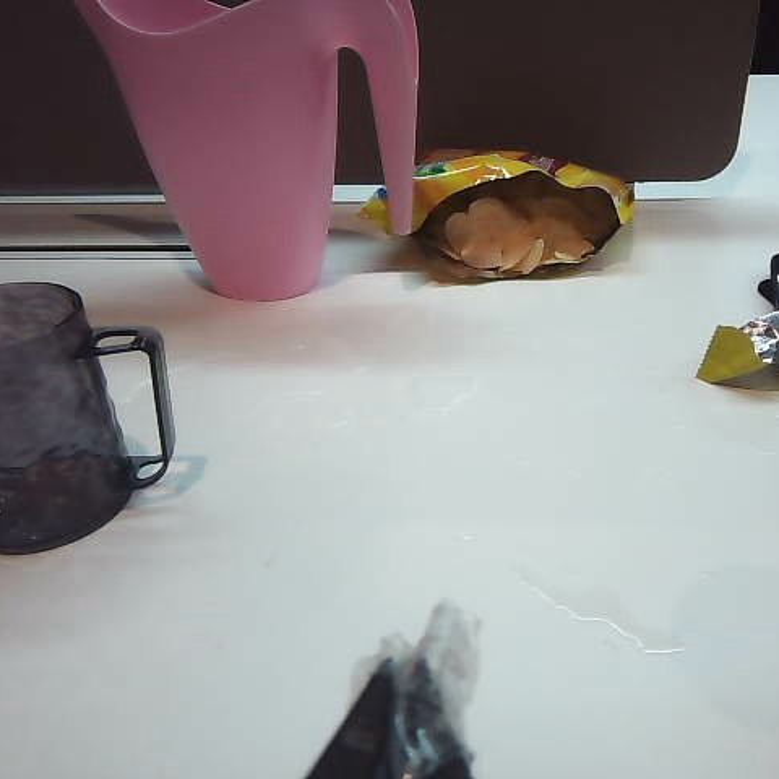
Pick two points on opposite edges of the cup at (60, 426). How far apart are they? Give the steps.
Actual size ≈ 11.6 cm
Opposite edges: (60, 284), (60, 546)
Apparent size = 546 - 284 = 262 px
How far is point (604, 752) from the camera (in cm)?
23.9
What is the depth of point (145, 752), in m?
0.24
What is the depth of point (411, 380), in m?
0.45
